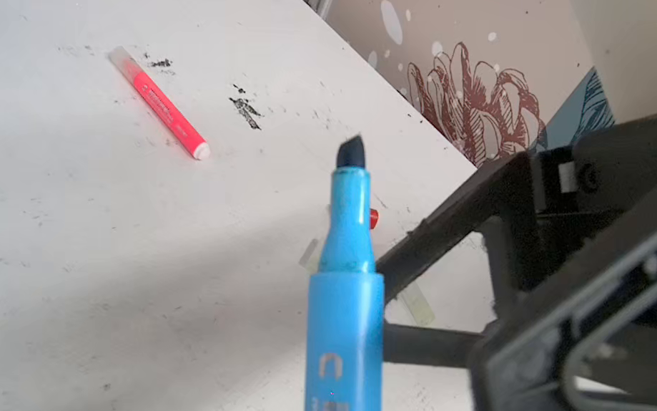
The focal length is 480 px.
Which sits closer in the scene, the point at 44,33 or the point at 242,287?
the point at 242,287

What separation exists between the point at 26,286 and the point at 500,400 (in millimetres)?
289

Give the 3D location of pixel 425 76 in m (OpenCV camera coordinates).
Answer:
(0.147, -0.175, 0.760)

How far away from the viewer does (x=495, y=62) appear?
2.248 ft

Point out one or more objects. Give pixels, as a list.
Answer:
- whitish cap [420,308]

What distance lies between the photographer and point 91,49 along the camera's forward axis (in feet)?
1.534

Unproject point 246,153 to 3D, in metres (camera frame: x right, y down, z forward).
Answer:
(-0.075, -0.041, 0.458)

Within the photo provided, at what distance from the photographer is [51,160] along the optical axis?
35.2cm

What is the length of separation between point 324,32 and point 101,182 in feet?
1.530

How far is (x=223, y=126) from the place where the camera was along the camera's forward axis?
47.2cm

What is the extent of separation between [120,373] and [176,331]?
4.2cm

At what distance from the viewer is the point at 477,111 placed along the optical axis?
0.714 meters

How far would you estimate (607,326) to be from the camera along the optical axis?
7.2 cm

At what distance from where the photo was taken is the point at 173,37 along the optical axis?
21.50 inches

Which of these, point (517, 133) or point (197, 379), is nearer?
point (197, 379)

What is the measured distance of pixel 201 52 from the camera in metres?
0.550

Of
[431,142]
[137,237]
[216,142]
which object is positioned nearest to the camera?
[137,237]

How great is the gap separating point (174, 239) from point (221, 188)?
7.3cm
